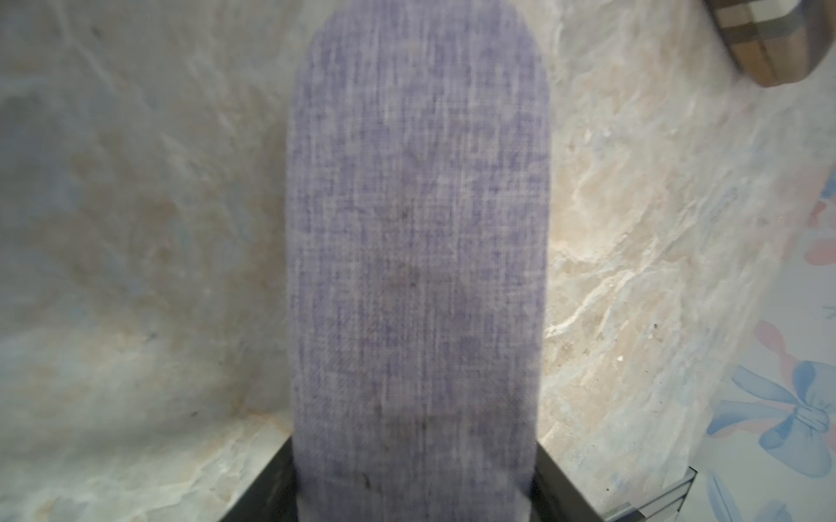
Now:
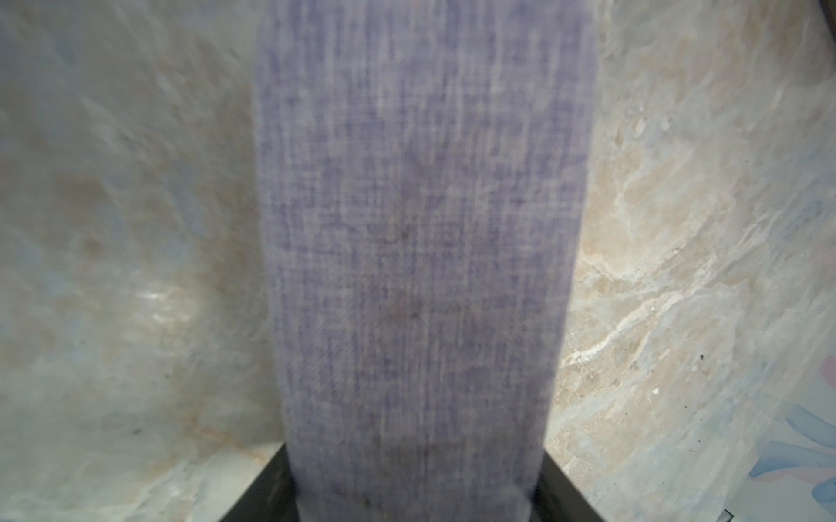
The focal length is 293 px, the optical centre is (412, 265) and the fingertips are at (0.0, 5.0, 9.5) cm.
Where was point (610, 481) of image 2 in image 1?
[589, 443]
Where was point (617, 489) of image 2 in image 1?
[596, 450]
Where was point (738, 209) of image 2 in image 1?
[671, 197]
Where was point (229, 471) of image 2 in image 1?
[268, 447]
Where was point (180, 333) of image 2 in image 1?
[231, 325]
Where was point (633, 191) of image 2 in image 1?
[587, 187]
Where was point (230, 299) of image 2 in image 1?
[272, 293]
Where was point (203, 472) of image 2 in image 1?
[248, 449]
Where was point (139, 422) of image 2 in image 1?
[196, 405]
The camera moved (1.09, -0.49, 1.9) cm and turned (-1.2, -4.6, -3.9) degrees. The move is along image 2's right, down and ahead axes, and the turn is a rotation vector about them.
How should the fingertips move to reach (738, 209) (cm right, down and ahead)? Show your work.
In image 1: (671, 197)
Lens distortion: small
Without the rotation = (671, 197) rotated by (1.2, 4.6, 3.9) degrees = (722, 205)
Shift in x = 722 - 738 = -16 px
Pixels from centre = 722 - 412 = 310 px
Depth = (focal length * move right - pixels from centre * move ahead) / shift = (293 * 1.09 - 310 * 1.9) / (-16) = (319.37 - 589) / (-16) = -269.63 / (-16) = 16.9 cm
Right of the camera ≈ 18.9 cm
Down from the camera ≈ -3.1 cm
From the fingertips = (right, down, depth) - fingertips = (18.9, -3.1, 16.9) - (0.0, 5.0, 9.5) = (18.9, -8.1, 7.4) cm
Between the fingers? no
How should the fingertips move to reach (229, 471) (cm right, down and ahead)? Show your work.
In image 1: (268, 447)
Lens distortion: small
Without the rotation = (268, 447) rotated by (1.2, 4.6, 3.9) degrees = (287, 423)
Shift in x = 287 - 229 = 58 px
Pixels from centre = 287 - 412 = -125 px
Depth = (focal length * move right - pixels from centre * move ahead) / shift = (293 * 1.09 - (-125) * 1.9) / 58 = (319.37 - (-237.5)) / 58 = 556.87 / 58 = 9.6 cm
Right of the camera ≈ -6.0 cm
Down from the camera ≈ 6.3 cm
From the fingertips = (right, down, depth) - fingertips = (-6.0, 6.3, 9.6) - (0.0, 5.0, 9.5) = (-6.0, 1.3, 0.1) cm
Between the fingers? no
